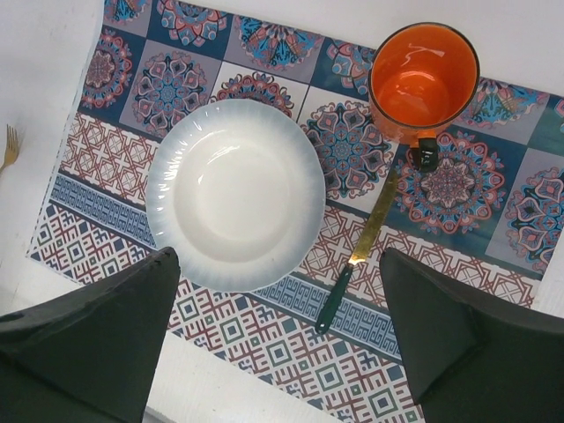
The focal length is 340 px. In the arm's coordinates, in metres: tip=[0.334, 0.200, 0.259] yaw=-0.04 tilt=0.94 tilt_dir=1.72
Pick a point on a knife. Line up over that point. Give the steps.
Knife: pixel (371, 231)
Going straight down, the gripper lands at: (335, 238)
Gap right in the image ≈ 0.040 m
Gap up in the image ≈ 0.008 m
Image right, in the arm's axes = (cos(yaw), sin(yaw)) = (cos(-0.04), sin(-0.04)) = (0.999, -0.040)
Image up, in the arm's axes = (-sin(yaw), cos(yaw)) = (0.040, 0.999)
Move = gap right * image right + gap up * image up = 0.040 * (0.999, -0.040) + 0.008 * (0.040, 0.999) = (0.040, 0.006) m
New position = tip + move = (0.334, 0.200) + (0.040, 0.006) = (0.374, 0.206) m
Length of the move = sqrt(0.040^2 + 0.006^2) = 0.040 m
Lined up before the move (within 0.02 m)? 0.040 >= 0.02, so no
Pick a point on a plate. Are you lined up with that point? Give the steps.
Plate: pixel (235, 185)
Going straight down, the gripper lands at: (335, 238)
Gap right in the image ≈ -0.112 m
Gap up in the image ≈ 0.060 m
Image right, in the arm's axes = (cos(yaw), sin(yaw)) = (cos(-0.04), sin(-0.04)) = (0.999, -0.040)
Image up, in the arm's axes = (-sin(yaw), cos(yaw)) = (0.040, 0.999)
Move = gap right * image right + gap up * image up = -0.112 * (0.999, -0.040) + 0.060 * (0.040, 0.999) = (-0.109, 0.064) m
New position = tip + move = (0.334, 0.200) + (-0.109, 0.064) = (0.225, 0.264) m
Length of the move = sqrt((-0.109)^2 + 0.064^2) = 0.126 m
Lined up (within 0.02 m)? 0.126 >= 0.02, so no
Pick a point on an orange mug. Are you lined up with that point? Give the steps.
Orange mug: pixel (424, 78)
Going straight down, the gripper lands at: (335, 238)
Gap right in the image ≈ 0.094 m
Gap up in the image ≈ 0.167 m
Image right, in the arm's axes = (cos(yaw), sin(yaw)) = (cos(-0.04), sin(-0.04)) = (0.999, -0.040)
Image up, in the arm's axes = (-sin(yaw), cos(yaw)) = (0.040, 0.999)
Move = gap right * image right + gap up * image up = 0.094 * (0.999, -0.040) + 0.167 * (0.040, 0.999) = (0.101, 0.163) m
New position = tip + move = (0.334, 0.200) + (0.101, 0.163) = (0.435, 0.363) m
Length of the move = sqrt(0.101^2 + 0.163^2) = 0.192 m
Lined up (within 0.02 m)? 0.192 >= 0.02, so no
